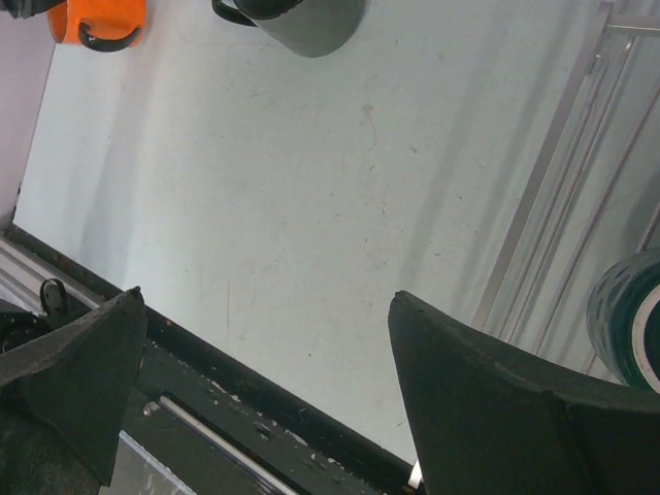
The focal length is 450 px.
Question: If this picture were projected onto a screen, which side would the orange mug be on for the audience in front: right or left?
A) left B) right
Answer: A

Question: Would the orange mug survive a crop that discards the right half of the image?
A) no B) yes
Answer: B

